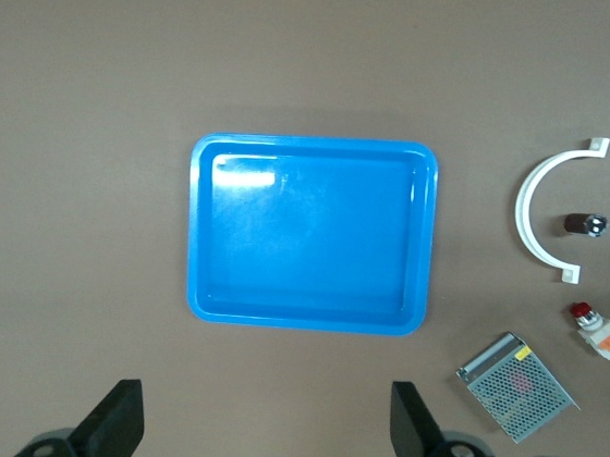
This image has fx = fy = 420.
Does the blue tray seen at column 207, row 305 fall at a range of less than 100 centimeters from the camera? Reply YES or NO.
YES
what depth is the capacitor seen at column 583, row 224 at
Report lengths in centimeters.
about 55.3 centimeters
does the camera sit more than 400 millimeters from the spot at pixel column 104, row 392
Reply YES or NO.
YES
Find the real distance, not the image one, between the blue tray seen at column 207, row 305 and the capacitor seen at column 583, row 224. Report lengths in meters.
about 0.517 meters
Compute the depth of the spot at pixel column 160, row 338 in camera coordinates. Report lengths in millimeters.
about 626 millimeters
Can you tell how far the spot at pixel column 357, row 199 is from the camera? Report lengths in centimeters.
about 60.3 centimeters
